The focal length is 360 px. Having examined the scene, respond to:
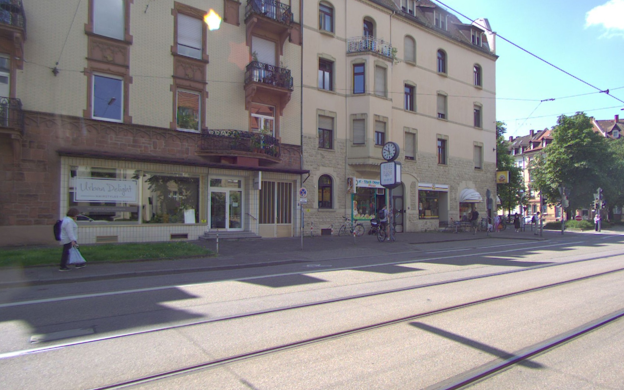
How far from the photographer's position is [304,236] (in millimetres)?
19136

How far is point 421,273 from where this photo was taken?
9077mm

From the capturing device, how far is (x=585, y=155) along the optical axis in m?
42.3

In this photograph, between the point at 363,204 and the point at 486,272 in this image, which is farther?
the point at 363,204

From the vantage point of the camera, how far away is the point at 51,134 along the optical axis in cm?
1425

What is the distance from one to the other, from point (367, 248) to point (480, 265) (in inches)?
240

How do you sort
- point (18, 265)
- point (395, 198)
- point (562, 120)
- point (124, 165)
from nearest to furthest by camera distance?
point (18, 265), point (124, 165), point (395, 198), point (562, 120)

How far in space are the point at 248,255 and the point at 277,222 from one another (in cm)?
785

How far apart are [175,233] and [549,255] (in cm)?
1542

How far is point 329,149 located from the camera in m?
22.3

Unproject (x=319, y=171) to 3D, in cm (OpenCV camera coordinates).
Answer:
(44, -132, 2183)

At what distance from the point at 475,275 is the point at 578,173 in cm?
4349

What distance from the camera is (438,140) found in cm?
2944

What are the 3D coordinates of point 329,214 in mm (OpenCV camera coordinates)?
(1048, 1112, 21998)

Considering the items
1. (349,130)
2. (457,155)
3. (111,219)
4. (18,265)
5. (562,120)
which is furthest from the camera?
(562,120)

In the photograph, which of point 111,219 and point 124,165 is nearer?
point 124,165

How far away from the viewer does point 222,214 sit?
1874 centimetres

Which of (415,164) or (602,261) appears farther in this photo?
(415,164)

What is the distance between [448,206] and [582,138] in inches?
971

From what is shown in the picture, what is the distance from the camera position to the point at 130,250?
1141cm

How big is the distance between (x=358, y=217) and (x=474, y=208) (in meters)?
13.6

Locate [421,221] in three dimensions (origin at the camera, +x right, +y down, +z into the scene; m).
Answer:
(8.16, 1.89, 27.00)

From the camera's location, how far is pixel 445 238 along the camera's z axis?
21473 mm
